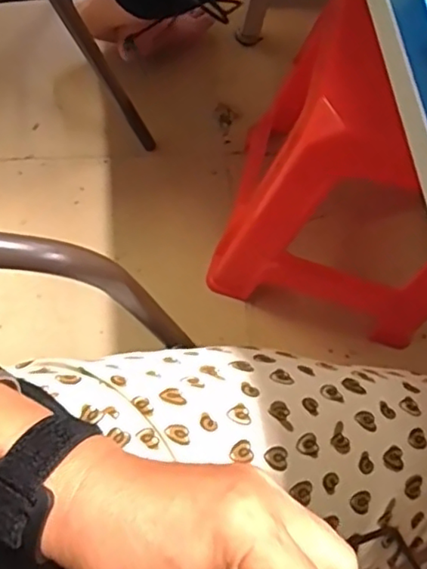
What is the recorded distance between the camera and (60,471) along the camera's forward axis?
260mm

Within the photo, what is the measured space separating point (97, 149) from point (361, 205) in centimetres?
50.7

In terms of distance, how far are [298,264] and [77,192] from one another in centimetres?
45.0

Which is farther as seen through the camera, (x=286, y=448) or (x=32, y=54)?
(x=32, y=54)

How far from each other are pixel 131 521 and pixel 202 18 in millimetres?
1134

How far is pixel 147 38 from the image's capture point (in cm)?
114.1

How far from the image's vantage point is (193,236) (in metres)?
1.073

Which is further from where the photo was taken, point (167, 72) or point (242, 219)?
point (167, 72)

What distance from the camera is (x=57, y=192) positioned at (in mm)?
1082

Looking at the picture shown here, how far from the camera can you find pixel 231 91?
1190 millimetres

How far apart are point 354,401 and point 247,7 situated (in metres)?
0.949

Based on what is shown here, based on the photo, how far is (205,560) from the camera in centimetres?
23.8

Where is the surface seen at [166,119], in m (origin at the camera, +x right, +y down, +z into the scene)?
(-0.093, -0.326, 1.142)

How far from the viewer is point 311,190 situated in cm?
72.1

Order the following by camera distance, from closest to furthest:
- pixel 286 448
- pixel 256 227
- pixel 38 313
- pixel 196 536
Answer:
pixel 196 536 → pixel 286 448 → pixel 256 227 → pixel 38 313

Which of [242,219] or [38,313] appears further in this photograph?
[38,313]

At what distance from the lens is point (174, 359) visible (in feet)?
1.628

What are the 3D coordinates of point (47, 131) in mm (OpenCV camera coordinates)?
(-328, -304, 1138)

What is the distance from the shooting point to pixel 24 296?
1000mm

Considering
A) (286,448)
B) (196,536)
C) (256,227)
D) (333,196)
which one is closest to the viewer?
(196,536)

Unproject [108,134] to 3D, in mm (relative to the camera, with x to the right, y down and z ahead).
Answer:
(-204, -293, 1127)

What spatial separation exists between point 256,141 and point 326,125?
0.387 metres

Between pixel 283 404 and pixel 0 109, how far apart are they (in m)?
0.937
